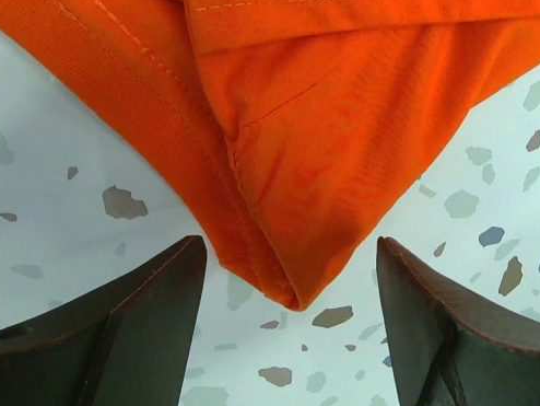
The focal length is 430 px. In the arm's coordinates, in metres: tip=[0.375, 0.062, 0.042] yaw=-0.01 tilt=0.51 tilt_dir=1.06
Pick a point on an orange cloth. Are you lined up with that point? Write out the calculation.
Orange cloth: pixel (290, 58)
Going straight down, the gripper lands at: (287, 240)
Gap right in the picture ≈ 0.002 m
Gap up in the picture ≈ 0.062 m
Picture right, in the arm's axes = (cos(yaw), sin(yaw)) = (cos(-0.01), sin(-0.01)) = (1.000, -0.010)
Picture up, in the arm's axes = (-sin(yaw), cos(yaw)) = (0.010, 1.000)
Move = gap right × picture right + gap up × picture up = 0.002 × (1.000, -0.010) + 0.062 × (0.010, 1.000) = (0.003, 0.062) m
Target = tip + move = (0.375, 0.062) + (0.003, 0.062) = (0.378, 0.124) m
Length of the move = √(0.003² + 0.062²) = 0.062 m
Lined up (within 0.02 m)? 0.062 ≥ 0.02, so no
